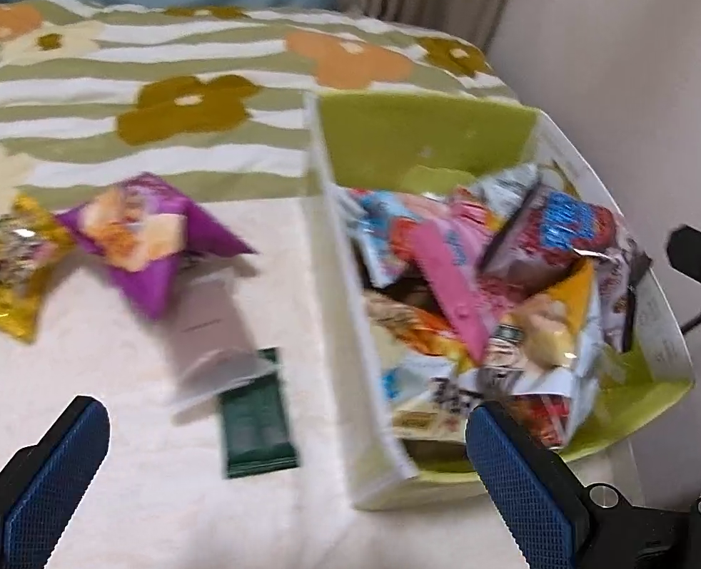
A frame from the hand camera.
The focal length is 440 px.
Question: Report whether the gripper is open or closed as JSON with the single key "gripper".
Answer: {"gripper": "open"}

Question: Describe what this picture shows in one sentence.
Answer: A gripper with blue pads is held over a pale surface where a few snack packets lie beside a green and white box filled with colourful packaged snacks, with a striped floral fabric behind.

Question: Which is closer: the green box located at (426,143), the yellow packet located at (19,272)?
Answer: the yellow packet

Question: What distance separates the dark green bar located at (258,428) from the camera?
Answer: approximately 298 millimetres

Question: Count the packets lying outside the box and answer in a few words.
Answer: Four packets

